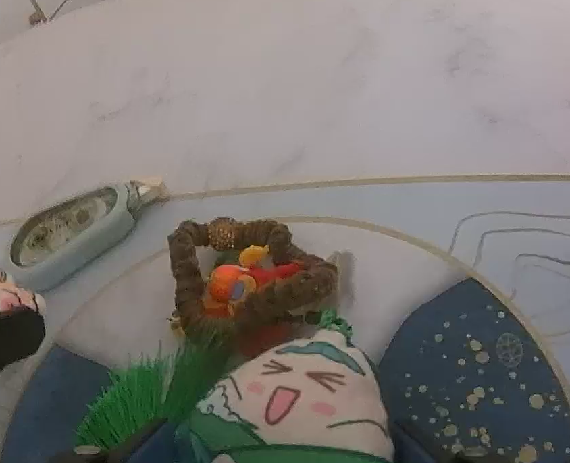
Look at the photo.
Let me know the depth of point (13, 121).
14.8 inches
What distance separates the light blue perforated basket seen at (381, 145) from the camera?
I'd need a view that shows the light blue perforated basket, and this one doesn't.
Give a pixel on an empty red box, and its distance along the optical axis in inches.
I can't tell, because I don't see any empty red box.
I'd like the distance from the camera to the blue mat seen at (469, 364).
6.7 inches
Compare the depth of point (284, 252) and point (3, 60). Which is farther?
Point (3, 60)
Is there a green dumpling-shaped plush in view?
Yes
